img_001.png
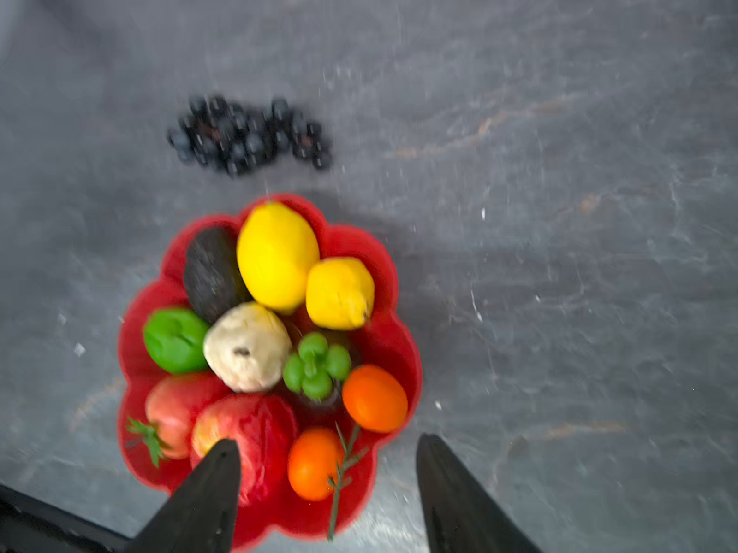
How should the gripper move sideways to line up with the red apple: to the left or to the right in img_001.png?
Left.
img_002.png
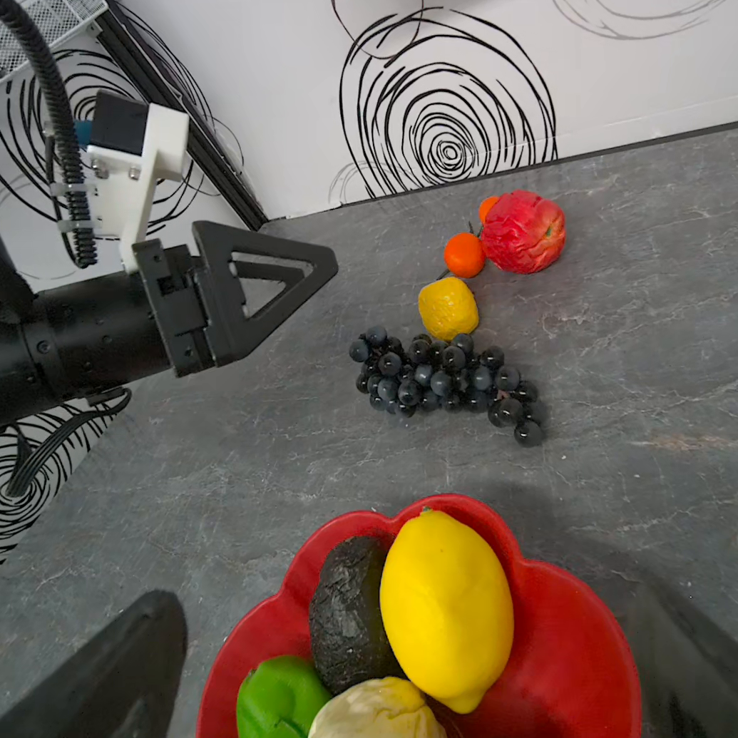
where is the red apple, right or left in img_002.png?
Right.
